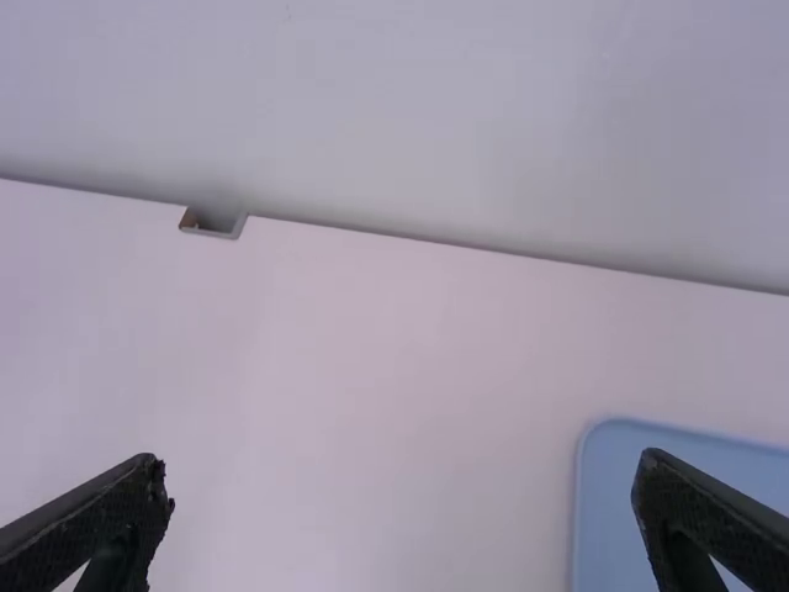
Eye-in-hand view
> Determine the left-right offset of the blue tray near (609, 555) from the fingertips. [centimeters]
14.5 cm to the right
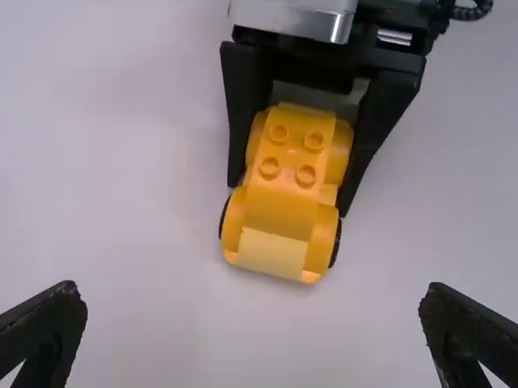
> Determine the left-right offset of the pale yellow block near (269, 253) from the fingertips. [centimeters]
0.9 cm to the right
